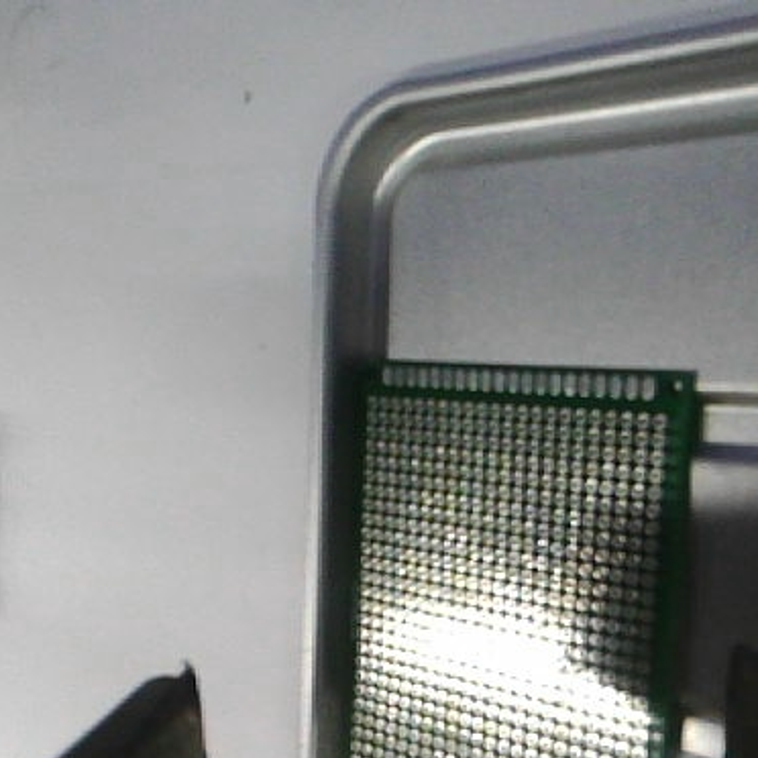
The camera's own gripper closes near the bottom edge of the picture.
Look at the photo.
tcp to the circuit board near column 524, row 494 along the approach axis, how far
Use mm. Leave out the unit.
46
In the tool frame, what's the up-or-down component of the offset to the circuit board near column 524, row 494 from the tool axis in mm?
up by 12
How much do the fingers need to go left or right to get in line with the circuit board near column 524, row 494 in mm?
right by 9
